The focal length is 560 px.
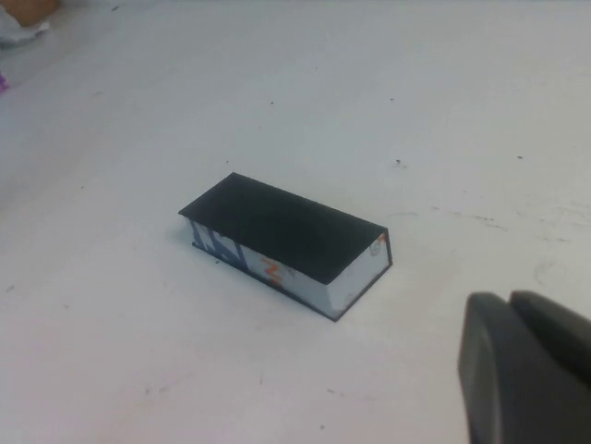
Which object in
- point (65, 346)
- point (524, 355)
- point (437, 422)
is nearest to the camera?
point (524, 355)

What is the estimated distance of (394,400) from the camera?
338mm

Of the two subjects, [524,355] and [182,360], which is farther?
[182,360]

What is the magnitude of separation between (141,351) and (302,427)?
145mm

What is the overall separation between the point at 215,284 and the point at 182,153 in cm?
21.6

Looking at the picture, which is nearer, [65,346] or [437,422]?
[437,422]

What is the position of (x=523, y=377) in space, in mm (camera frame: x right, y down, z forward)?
(33, 21, 82)

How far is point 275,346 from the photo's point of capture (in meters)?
0.391

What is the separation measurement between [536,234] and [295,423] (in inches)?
8.63

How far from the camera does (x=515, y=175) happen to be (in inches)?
18.16

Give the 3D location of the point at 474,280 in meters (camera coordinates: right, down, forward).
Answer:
(0.125, 0.032, 0.389)

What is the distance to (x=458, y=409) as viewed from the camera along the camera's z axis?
319mm

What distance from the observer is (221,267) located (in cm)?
45.9

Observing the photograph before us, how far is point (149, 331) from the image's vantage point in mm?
431

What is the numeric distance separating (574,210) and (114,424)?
1.177 ft

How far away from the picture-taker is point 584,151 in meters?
0.461

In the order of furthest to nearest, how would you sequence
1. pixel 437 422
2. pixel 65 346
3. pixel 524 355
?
pixel 65 346, pixel 437 422, pixel 524 355

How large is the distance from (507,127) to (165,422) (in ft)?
1.246

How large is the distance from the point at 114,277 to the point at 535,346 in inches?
17.41

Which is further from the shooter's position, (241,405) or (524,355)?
(241,405)

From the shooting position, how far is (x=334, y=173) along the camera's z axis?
0.515 metres

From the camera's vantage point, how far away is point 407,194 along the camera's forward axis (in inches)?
18.65

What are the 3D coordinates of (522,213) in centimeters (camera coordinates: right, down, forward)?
(17.4, -1.6, 42.9)
